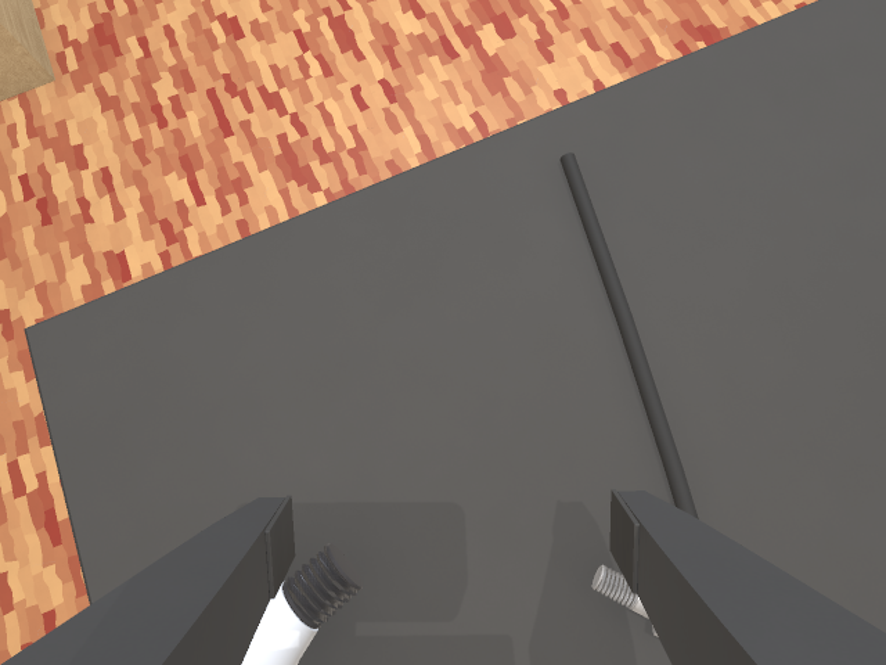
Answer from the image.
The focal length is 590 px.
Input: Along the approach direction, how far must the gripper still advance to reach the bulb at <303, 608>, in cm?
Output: 1.1 cm
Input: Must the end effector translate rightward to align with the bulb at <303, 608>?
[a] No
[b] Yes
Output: [a]
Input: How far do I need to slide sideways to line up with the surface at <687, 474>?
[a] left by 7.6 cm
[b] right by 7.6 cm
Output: [b]
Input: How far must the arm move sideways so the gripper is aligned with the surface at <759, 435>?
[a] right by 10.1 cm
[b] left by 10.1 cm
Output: [a]
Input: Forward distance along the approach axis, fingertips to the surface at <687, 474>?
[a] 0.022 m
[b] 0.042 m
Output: [b]
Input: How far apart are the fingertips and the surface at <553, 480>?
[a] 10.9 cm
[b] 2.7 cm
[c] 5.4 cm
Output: [c]
